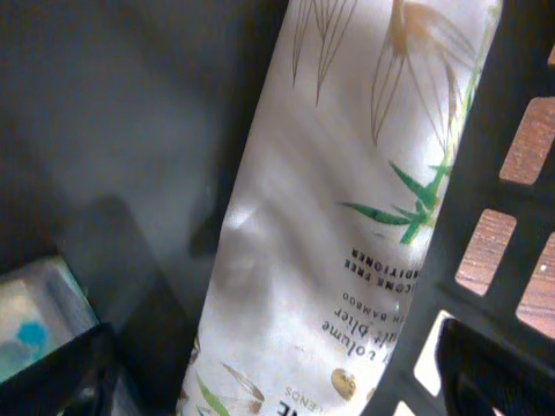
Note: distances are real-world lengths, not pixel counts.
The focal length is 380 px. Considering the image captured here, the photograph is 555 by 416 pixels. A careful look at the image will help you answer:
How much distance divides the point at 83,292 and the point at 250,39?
96 mm

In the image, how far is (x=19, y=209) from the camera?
4.45 inches

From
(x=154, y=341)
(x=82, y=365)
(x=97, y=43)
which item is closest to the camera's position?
(x=82, y=365)

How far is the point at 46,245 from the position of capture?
11.7 cm

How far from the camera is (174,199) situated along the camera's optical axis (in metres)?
0.120

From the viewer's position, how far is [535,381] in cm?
6.7

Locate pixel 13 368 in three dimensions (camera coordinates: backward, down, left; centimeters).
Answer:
(-11.6, 5.0, 8.2)

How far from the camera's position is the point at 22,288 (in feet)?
0.377

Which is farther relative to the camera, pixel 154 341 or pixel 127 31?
pixel 154 341

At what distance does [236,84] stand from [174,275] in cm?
6.5

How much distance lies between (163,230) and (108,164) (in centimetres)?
2.6

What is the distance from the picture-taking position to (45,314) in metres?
0.119

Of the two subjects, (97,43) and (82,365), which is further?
(97,43)

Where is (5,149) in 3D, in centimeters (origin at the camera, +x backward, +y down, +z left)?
(-10.9, -1.7, 8.0)

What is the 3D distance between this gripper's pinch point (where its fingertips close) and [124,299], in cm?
5.9

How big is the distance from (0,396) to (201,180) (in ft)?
0.245

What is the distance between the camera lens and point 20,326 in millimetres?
116

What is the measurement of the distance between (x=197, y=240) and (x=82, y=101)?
0.178ft

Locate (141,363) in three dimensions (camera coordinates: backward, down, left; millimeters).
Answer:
(-131, 54, 48)

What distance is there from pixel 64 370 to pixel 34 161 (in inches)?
2.64

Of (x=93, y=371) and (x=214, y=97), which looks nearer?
(x=93, y=371)

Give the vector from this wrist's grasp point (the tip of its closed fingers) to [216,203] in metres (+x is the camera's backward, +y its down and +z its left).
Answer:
(-0.028, -0.035, 0.019)

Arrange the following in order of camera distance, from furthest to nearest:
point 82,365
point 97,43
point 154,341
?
point 154,341 > point 97,43 > point 82,365

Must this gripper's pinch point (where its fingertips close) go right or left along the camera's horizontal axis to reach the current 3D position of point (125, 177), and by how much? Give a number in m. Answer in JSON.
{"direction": "left", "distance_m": 0.047}

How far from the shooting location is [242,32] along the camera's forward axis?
0.113 metres

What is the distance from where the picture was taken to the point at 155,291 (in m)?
0.126

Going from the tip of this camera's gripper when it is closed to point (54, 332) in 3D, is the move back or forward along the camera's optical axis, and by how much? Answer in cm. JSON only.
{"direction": "forward", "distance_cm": 2.5}
